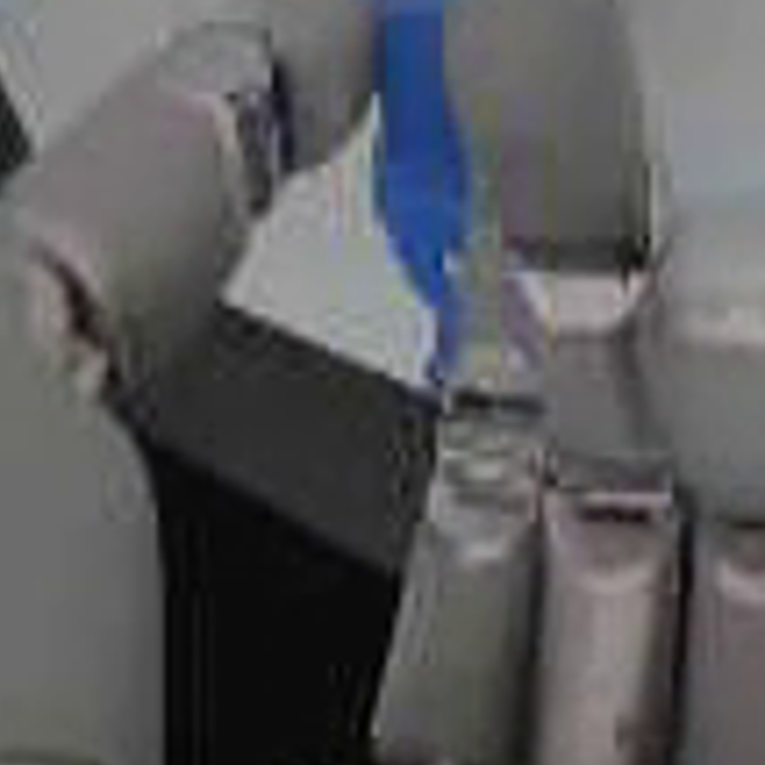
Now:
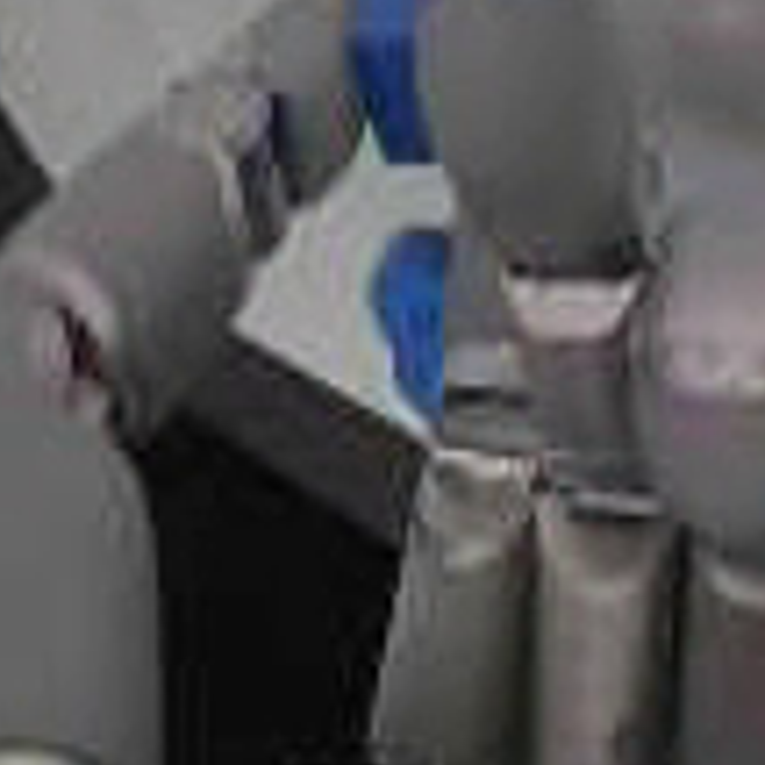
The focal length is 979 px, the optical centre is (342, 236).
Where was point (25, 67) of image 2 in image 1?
out of view
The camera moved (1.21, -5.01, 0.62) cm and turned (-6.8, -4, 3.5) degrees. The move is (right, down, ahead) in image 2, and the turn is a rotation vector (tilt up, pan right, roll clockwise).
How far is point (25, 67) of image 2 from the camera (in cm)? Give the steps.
Match in image 1: out of view, so can't triangulate
Depth ≈ 26.6 cm
